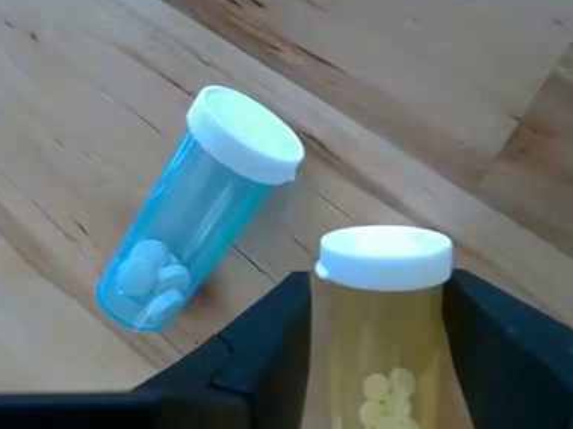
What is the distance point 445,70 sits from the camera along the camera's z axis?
0.100 m

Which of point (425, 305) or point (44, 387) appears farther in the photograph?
point (44, 387)

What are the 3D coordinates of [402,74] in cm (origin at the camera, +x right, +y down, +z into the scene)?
(2.6, -3.1, 10.4)

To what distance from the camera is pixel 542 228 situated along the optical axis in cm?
9.6

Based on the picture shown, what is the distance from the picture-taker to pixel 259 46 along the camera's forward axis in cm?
11.9

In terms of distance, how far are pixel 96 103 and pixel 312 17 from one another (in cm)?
7.0

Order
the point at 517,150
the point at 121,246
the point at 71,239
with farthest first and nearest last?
the point at 71,239
the point at 121,246
the point at 517,150

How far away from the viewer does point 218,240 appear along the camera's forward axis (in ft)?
0.392

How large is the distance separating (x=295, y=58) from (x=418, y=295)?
0.202 feet

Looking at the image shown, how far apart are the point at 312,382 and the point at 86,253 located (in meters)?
0.080

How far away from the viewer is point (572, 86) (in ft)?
0.293

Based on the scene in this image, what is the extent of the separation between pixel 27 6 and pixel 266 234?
0.334 feet

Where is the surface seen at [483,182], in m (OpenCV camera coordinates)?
(0.042, -0.007, 0.100)

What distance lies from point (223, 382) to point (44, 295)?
0.128 m

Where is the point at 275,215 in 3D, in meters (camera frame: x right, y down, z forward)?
(-0.002, 0.000, 0.124)

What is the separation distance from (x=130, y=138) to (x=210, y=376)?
0.314 feet

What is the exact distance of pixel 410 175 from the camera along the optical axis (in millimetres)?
107

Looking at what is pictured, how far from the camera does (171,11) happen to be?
0.129 meters

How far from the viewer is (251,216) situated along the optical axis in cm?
11.7

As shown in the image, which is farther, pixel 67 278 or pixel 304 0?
pixel 67 278

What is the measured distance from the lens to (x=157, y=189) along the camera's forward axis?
0.389ft

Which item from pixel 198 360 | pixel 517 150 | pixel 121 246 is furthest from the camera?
pixel 121 246

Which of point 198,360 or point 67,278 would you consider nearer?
point 198,360
